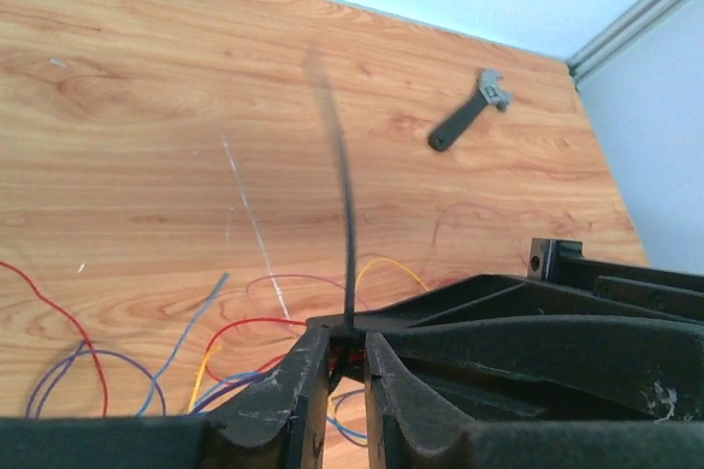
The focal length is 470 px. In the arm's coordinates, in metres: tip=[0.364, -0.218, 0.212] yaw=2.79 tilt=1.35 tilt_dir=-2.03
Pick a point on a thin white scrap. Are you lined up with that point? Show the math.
Thin white scrap: pixel (279, 294)
Spot straight below the gripper: (342, 340)
Offset right in the image ~ 0.035 m (as if seen from straight overhead; perspective puts the point's pixel left of the landing spot)
Offset up in the image ~ 0.100 m
Image right, in the arm's axes = (cos(yaw), sin(yaw)) = (cos(2.79), sin(2.79)) = (-0.939, 0.344)
Image up, in the arm's axes = (-sin(yaw), cos(yaw)) = (-0.344, -0.939)
Move = offset right * image right + offset up * image up = 0.035 * (-0.939, 0.344) + 0.100 * (-0.344, -0.939) = (-0.067, -0.082) m
Target = tip + move = (0.364, -0.218) + (-0.067, -0.082) = (0.297, -0.300) m
Distance to move = sqrt((-0.067)**2 + (-0.082)**2) = 0.106 m
Lined up (within 0.02 m)? 0.106 >= 0.02, so no
